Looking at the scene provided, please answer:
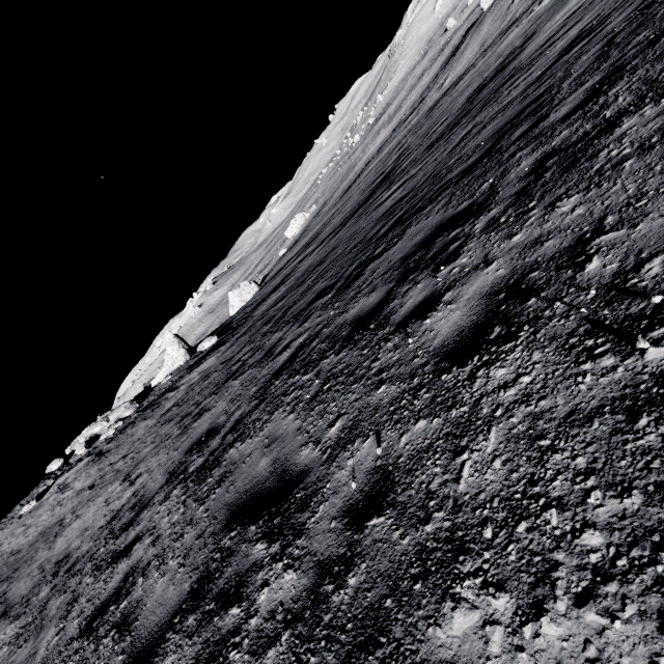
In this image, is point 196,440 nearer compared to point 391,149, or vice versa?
point 196,440

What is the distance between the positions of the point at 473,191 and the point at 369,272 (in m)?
2.14

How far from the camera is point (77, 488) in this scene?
1370 cm

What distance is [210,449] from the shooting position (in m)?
5.77

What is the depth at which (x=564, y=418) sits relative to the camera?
1576 mm

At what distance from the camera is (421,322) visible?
3311 mm

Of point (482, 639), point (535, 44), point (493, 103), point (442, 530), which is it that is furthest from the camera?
point (535, 44)

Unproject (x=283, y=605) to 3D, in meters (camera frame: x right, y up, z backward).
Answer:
(-0.30, -1.69, -2.05)

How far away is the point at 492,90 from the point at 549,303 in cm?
1398

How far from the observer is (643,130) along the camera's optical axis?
279cm

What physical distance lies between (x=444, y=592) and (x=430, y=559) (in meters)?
0.15

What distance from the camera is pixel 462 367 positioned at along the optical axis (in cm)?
238

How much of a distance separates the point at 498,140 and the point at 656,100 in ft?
12.2

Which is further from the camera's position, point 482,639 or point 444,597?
point 444,597

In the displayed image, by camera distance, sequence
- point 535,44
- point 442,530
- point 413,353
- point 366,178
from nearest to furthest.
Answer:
point 442,530, point 413,353, point 535,44, point 366,178

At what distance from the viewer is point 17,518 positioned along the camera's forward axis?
1653 centimetres

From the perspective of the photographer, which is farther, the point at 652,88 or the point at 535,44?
the point at 535,44

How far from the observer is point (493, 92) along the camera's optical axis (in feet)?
38.1

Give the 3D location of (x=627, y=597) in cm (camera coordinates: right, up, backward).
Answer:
(92, -83, -104)

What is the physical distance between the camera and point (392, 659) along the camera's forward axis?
1.40 m

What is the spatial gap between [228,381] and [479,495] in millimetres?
8496

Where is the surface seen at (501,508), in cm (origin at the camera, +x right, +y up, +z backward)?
(77, -80, -150)

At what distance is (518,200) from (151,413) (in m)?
16.6
